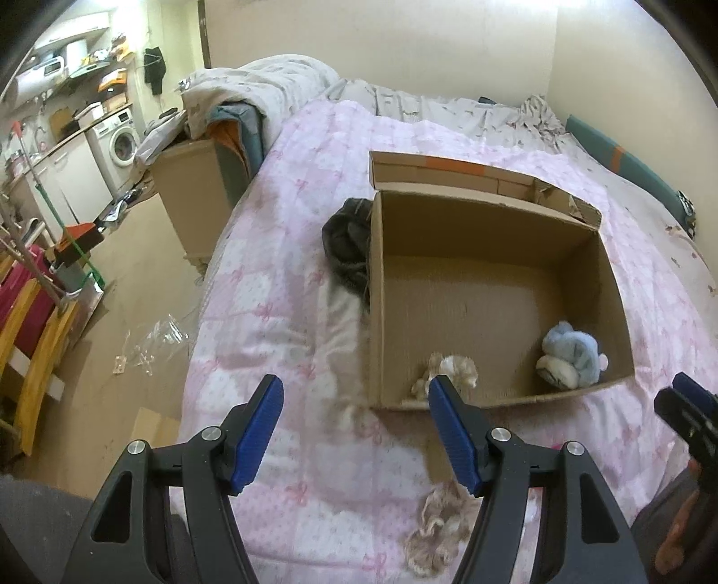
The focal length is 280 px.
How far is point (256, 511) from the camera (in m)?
0.174
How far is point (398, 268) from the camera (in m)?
0.322
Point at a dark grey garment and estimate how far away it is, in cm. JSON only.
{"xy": [348, 230], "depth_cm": 34.0}
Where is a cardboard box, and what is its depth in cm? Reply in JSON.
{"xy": [477, 268], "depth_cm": 32.5}
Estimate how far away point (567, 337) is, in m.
0.231
